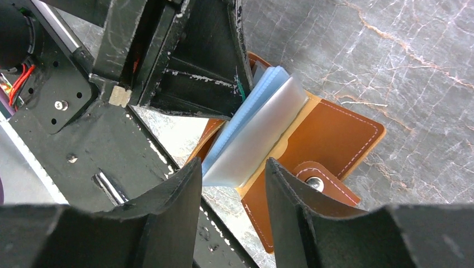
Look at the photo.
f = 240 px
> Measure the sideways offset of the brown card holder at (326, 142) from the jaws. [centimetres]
6 cm right.
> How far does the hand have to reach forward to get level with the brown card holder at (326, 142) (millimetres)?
17 mm.
